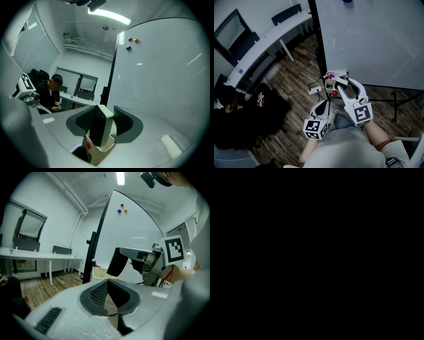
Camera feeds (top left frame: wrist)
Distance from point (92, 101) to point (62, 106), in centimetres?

around 111.2 cm

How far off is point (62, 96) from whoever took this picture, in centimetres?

around 112.9 cm

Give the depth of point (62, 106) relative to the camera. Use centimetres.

around 134.6 cm

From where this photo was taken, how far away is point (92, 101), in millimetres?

around 1725 mm

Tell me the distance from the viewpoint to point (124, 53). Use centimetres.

around 25.2 cm

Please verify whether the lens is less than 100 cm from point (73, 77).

no

